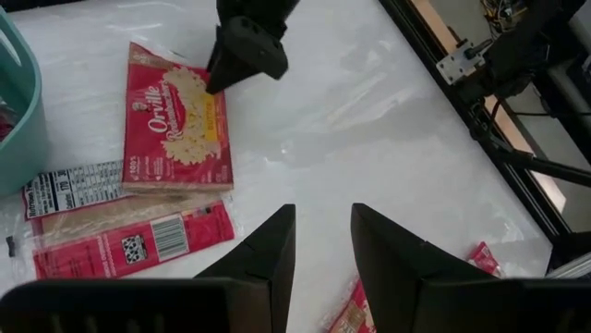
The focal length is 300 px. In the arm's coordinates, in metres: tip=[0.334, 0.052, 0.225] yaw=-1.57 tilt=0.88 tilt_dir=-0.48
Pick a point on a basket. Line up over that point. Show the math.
Basket: pixel (23, 146)
Where the gripper would land: (197, 268)
Error right in the picture ~ -0.133 m
Error up in the picture ~ 0.060 m
Picture right, in the arm's axes = (cos(yaw), sin(yaw)) = (cos(-1.57), sin(-1.57)) = (0.001, -1.000)
Picture up, in the arm's axes = (-sin(yaw), cos(yaw)) = (1.000, 0.001)
Move = error right * picture right + error up * picture up = -0.133 * (0.001, -1.000) + 0.060 * (1.000, 0.001) = (0.060, 0.133) m
Target = tip + move = (0.334, 0.052) + (0.060, 0.133) = (0.394, 0.185) m
Distance to move = sqrt(0.060**2 + 0.133**2) = 0.146 m
Already lined up (within 0.02 m)? 0.146 >= 0.02, so no
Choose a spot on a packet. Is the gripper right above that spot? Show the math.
Packet: pixel (177, 161)
Where the gripper would land: (197, 268)
Error right in the picture ~ -0.037 m
Error up in the picture ~ 0.098 m
Picture right, in the arm's axes = (cos(yaw), sin(yaw)) = (cos(-1.57), sin(-1.57)) = (0.001, -1.000)
Picture up, in the arm's axes = (-sin(yaw), cos(yaw)) = (1.000, 0.001)
Move = error right * picture right + error up * picture up = -0.037 * (0.001, -1.000) + 0.098 * (1.000, 0.001) = (0.098, 0.037) m
Target = tip + move = (0.334, 0.052) + (0.098, 0.037) = (0.432, 0.089) m
Distance to move = sqrt(0.098**2 + 0.037**2) = 0.105 m
Lined up (within 0.02 m)? 0.105 >= 0.02, so no
